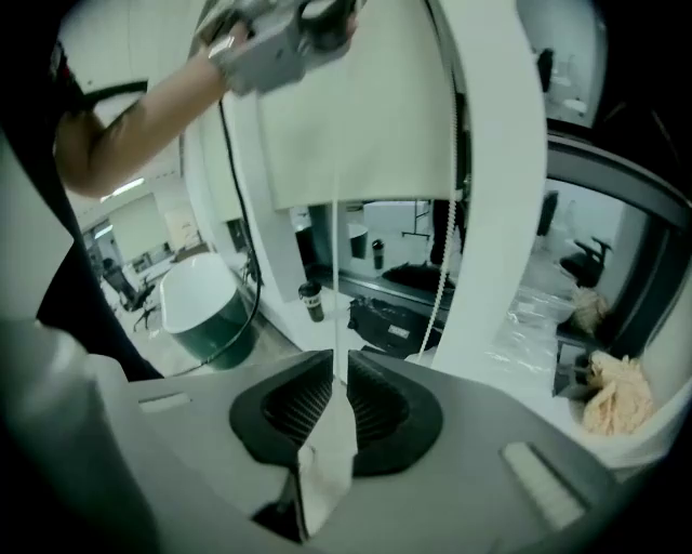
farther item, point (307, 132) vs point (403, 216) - Point (403, 216)
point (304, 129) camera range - 0.411 meters
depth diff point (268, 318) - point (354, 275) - 0.262 meters
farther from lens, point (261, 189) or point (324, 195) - Point (261, 189)
